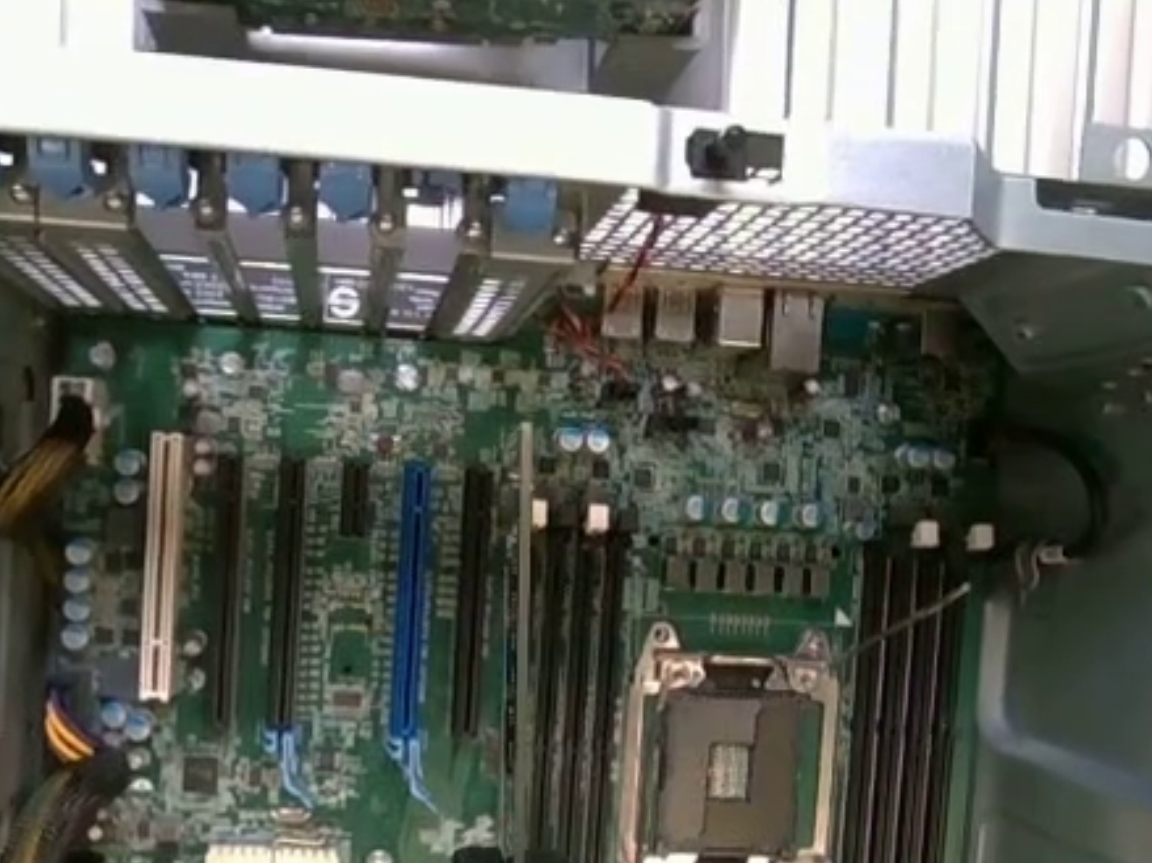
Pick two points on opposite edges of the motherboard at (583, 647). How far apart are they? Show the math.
True size ≈ 31.7 cm
Endpoints: (50, 663), (968, 637)
Size in the image = sqrt((968 - 50)^2 + (663 - 637)^2) = 918 px
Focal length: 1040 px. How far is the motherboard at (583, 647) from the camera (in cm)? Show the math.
Depth = focal length * true size / size in the image = 1040 * 31.7 / 918 = 35.9 cm
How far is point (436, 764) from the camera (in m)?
0.354
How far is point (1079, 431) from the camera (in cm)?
32.8
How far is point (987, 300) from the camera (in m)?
0.304
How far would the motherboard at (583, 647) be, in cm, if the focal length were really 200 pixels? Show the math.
Depth = focal length * true size / size in the image = 200 * 31.7 / 918 = 6.9 cm
